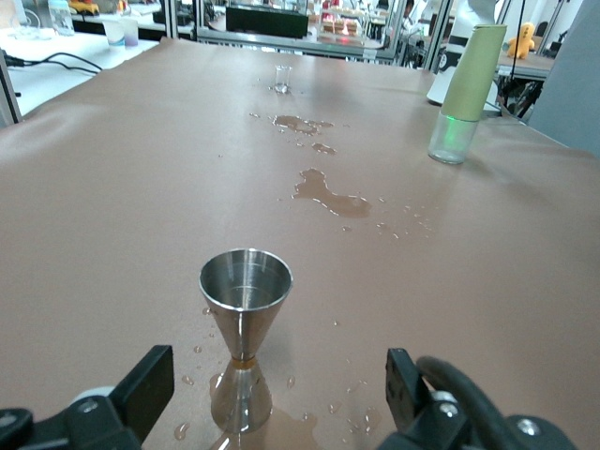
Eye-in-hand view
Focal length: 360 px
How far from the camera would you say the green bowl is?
No green bowl visible

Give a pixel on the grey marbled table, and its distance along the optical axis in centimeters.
Not in frame

